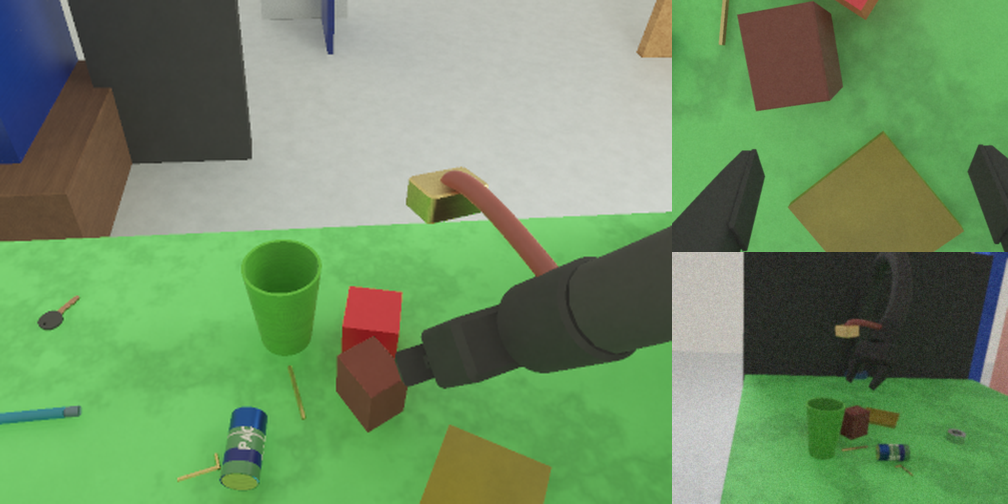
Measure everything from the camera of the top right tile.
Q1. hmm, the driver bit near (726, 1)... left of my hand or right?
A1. Left

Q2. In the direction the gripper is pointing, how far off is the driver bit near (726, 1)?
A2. Around 13.2 centimeters

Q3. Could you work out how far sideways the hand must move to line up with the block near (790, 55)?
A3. Left: 3.7 centimeters

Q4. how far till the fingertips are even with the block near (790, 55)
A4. Around 6.0 centimeters

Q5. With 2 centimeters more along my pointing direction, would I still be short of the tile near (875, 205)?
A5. Yes

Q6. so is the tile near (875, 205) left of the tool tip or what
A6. No

